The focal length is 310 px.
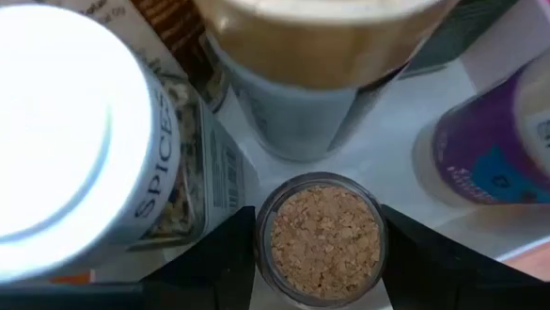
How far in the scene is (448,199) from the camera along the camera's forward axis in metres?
0.141

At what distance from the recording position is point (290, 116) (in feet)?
0.280

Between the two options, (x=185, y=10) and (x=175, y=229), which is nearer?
(x=175, y=229)

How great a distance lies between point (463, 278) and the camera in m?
0.057

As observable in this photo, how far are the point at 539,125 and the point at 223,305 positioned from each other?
8.8 cm

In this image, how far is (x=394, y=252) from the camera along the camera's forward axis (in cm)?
8.4

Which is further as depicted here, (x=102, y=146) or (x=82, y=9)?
(x=82, y=9)

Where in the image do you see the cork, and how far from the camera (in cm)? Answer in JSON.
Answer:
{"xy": [324, 242], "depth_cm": 8.2}

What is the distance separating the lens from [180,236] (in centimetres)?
7.7

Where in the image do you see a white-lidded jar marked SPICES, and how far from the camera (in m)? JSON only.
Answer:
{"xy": [45, 131], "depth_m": 0.050}

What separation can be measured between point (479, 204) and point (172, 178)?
150mm

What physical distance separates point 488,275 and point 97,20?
0.107 meters

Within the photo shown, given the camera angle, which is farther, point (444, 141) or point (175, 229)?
point (444, 141)

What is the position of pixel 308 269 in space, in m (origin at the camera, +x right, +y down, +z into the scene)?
(0.009, 0.031, 0.081)

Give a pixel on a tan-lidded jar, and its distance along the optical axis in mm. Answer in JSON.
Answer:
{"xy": [328, 27], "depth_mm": 47}

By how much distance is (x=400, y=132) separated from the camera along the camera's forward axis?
0.155m

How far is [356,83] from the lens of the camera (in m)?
0.065

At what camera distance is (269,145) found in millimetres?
139

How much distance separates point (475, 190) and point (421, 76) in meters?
0.071

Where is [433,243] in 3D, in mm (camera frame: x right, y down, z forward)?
(39, 22, 72)
